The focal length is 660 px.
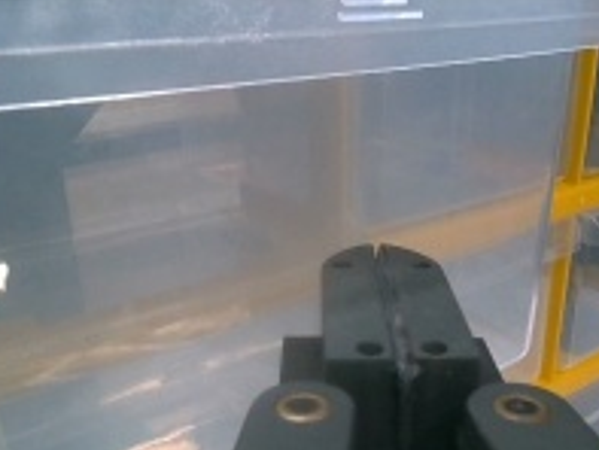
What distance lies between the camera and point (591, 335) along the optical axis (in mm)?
318

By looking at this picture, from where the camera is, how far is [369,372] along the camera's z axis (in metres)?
0.082

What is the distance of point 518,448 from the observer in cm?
6.5

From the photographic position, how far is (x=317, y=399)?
0.244 ft

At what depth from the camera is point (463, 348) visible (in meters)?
0.084

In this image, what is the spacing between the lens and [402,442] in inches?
3.27

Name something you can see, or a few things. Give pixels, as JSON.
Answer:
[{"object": "clear drawer", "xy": [168, 183]}]

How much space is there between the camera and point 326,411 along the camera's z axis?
2.83 inches

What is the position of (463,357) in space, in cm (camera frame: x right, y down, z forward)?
(2.1, 1.7, 8.2)

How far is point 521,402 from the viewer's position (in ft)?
0.243
